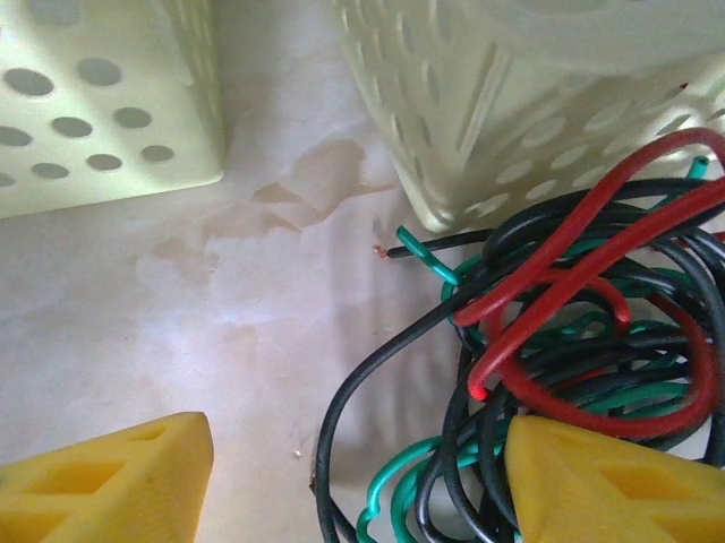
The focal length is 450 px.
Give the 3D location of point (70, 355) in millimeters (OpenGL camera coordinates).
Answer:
(-81, -23, -126)

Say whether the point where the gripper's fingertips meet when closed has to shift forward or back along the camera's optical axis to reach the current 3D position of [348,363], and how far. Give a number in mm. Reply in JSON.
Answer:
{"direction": "forward", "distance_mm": 33}

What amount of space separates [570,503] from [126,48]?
115mm

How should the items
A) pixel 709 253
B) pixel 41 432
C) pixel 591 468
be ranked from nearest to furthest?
pixel 591 468, pixel 709 253, pixel 41 432

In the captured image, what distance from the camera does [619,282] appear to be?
105mm

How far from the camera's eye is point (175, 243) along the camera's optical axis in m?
0.139

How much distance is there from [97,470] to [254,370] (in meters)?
0.056

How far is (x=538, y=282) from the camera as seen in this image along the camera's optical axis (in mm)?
85

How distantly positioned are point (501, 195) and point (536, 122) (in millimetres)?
31

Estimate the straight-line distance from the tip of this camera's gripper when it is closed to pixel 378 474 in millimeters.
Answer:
24

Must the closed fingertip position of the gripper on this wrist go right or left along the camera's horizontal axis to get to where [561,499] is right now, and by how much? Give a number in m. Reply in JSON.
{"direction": "right", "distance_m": 0.032}

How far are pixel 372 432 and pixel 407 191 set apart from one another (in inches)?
2.77

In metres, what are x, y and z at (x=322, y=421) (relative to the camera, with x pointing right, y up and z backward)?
(-0.009, -0.040, -0.121)

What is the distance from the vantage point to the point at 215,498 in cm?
11.3

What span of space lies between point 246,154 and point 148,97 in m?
0.050

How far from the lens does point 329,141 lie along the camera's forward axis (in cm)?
15.4

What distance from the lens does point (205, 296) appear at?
0.133m

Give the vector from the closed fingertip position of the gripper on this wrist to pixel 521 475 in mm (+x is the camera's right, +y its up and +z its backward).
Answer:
(32, -5, 7)

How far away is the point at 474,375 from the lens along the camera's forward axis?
0.086 m

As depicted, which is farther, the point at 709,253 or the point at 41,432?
the point at 41,432

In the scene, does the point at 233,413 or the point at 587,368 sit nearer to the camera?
the point at 587,368

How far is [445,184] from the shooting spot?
0.350 feet

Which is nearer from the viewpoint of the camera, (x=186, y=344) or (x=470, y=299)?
(x=470, y=299)

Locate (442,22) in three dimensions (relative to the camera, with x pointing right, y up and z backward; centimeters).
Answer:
(1.5, 4.3, -7.6)

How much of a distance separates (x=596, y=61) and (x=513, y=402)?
0.211 feet

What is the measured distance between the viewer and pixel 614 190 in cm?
8.2

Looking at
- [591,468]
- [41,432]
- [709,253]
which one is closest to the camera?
[591,468]
